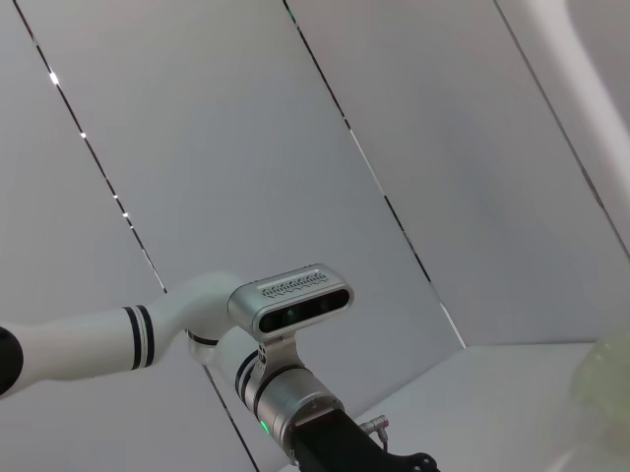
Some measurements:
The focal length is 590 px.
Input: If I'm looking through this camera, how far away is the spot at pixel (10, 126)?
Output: About 869 mm
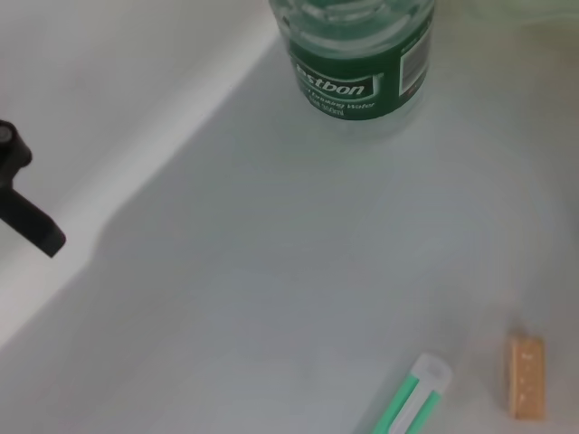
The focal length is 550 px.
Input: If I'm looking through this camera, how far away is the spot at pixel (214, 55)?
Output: About 290 mm
